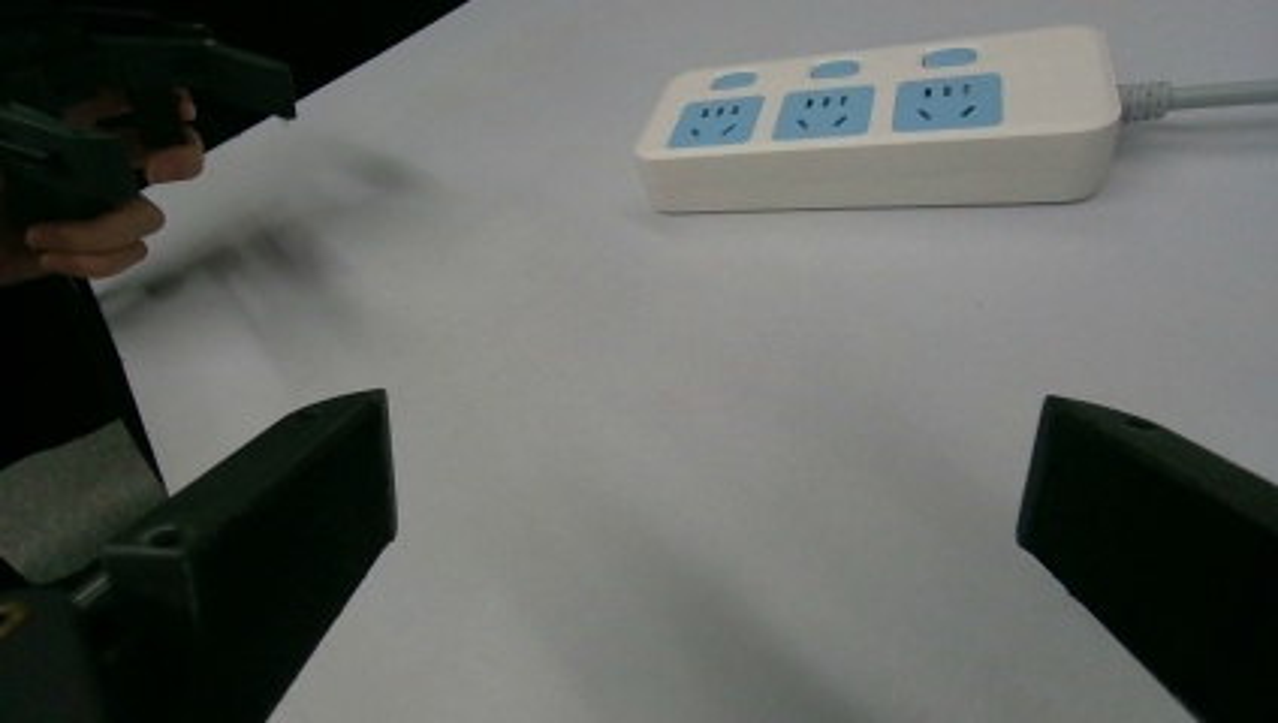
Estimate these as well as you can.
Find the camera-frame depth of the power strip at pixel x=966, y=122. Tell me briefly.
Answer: About 21.9 cm.
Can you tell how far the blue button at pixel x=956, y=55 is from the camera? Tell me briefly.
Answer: 24.6 cm from the camera.
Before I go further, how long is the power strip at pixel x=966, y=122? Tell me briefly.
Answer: close to 16.5 cm
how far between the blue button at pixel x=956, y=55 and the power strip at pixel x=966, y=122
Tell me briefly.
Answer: My estimate is 4.6 cm.
